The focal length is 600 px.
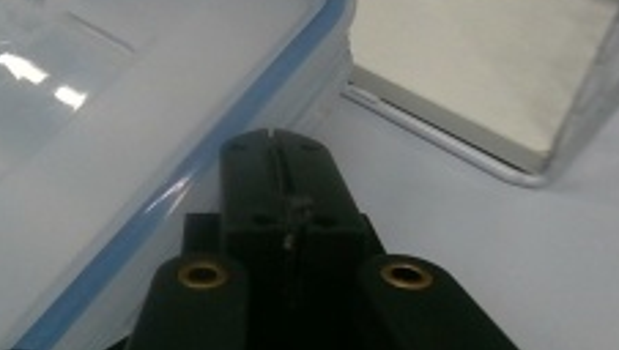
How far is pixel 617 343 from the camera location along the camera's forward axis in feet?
0.552

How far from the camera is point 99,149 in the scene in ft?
0.466

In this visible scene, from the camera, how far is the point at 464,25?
20.8 cm

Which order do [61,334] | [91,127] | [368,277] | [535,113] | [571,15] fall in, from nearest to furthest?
[368,277] → [61,334] → [91,127] → [535,113] → [571,15]

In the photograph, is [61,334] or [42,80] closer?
[61,334]

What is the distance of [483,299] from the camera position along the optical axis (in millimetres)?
169

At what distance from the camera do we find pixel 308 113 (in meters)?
0.168

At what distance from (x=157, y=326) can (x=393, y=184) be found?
0.430 feet

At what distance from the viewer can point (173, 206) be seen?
118 millimetres

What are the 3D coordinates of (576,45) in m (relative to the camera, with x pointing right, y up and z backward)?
(0.085, 0.043, -0.208)

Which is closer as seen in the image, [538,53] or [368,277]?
[368,277]

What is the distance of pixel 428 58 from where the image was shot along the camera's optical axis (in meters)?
0.198

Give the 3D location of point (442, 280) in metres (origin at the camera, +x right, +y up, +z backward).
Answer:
(0.015, -0.012, -0.074)

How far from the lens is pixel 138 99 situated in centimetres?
15.3

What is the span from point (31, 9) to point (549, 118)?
0.156 m

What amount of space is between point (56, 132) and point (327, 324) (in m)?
0.097

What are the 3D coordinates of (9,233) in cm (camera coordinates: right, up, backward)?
(-6.7, -1.3, -12.5)

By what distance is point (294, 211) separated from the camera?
3.21 inches

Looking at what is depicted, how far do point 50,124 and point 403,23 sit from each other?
4.76 inches

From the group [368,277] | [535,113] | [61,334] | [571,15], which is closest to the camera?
[368,277]

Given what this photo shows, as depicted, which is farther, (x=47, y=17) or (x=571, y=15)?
(x=571, y=15)

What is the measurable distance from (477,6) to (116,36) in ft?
0.408

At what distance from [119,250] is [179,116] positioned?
47 mm
